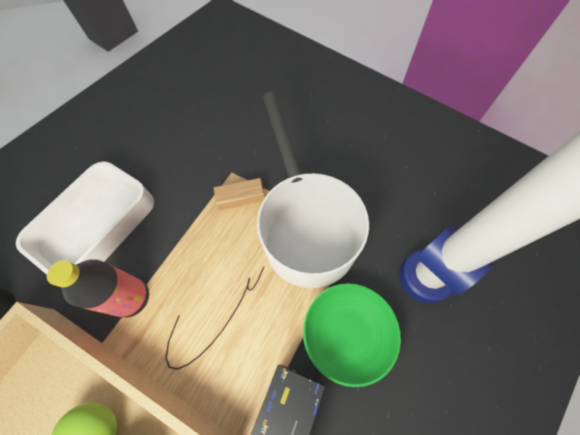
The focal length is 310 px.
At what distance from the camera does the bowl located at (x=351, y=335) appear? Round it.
48 cm
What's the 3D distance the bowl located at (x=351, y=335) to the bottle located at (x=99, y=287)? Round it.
37 cm
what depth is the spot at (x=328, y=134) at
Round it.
66 cm
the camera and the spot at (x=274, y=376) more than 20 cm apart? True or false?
true
